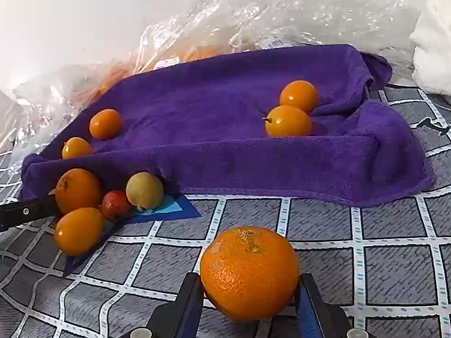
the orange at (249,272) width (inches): 1.5
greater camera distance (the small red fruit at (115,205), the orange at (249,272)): small red fruit
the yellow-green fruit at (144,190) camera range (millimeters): 191
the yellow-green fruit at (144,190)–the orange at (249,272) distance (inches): 4.8
